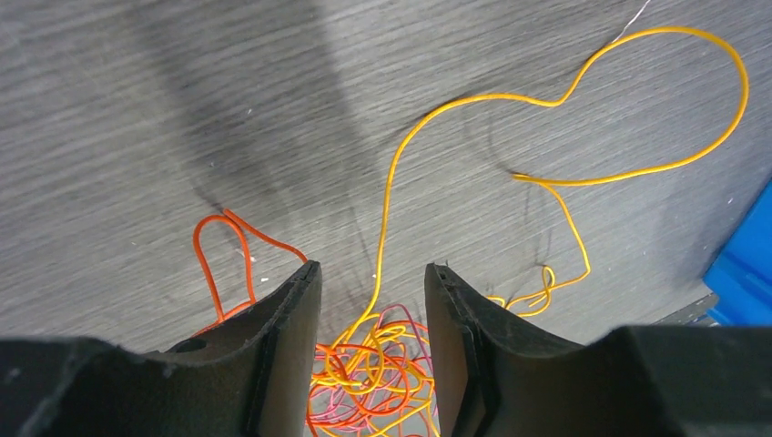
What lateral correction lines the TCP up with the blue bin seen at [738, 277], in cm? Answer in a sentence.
Laterally, the blue bin lies away from the gripper tips by 33.1 cm to the right.
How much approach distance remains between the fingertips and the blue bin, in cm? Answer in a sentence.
In the gripper's forward direction, the gap from the tips to the blue bin measures 10.8 cm.
